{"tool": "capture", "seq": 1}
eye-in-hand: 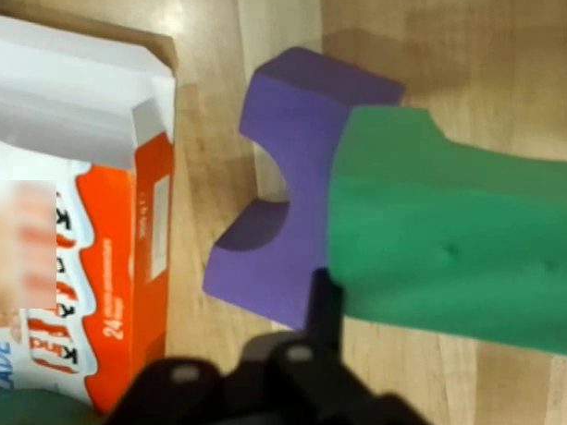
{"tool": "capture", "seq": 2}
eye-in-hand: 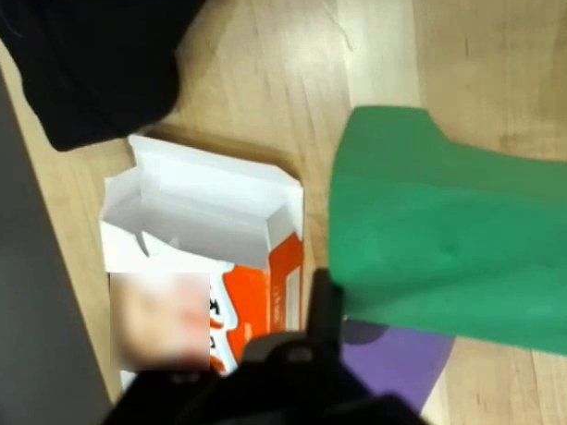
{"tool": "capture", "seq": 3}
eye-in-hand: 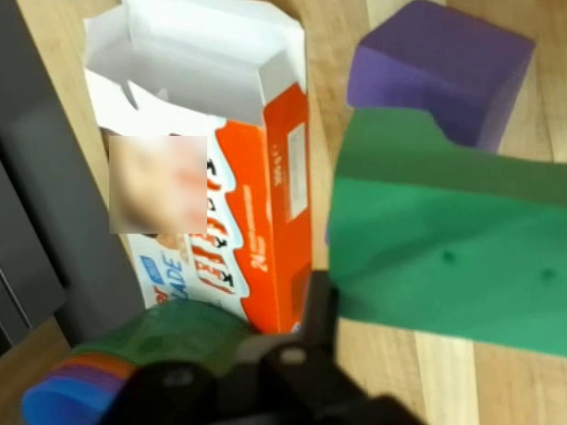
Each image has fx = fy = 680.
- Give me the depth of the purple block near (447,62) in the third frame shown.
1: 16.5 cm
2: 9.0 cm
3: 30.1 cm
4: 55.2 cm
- 1
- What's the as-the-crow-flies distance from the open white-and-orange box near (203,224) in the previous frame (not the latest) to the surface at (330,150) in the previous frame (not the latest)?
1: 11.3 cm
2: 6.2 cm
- 2
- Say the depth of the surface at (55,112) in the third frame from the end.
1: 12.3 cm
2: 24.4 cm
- 2
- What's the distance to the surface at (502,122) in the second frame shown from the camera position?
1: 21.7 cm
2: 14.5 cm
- 1
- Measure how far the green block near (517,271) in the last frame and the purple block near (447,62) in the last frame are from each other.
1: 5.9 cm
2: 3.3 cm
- 1
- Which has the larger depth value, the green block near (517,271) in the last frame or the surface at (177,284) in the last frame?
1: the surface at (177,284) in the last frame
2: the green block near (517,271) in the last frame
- 1
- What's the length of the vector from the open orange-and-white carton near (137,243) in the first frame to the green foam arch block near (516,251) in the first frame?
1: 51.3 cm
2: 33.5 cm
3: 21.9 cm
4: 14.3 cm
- 4
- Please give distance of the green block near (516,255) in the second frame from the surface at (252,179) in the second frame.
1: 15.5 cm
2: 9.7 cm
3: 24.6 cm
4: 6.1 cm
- 1
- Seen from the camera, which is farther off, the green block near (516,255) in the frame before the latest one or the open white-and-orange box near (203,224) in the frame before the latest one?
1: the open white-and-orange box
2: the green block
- 1
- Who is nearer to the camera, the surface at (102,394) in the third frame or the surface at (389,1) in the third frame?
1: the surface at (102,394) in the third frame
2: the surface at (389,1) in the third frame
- 2
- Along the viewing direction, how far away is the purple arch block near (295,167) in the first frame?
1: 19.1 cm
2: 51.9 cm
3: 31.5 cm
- 1
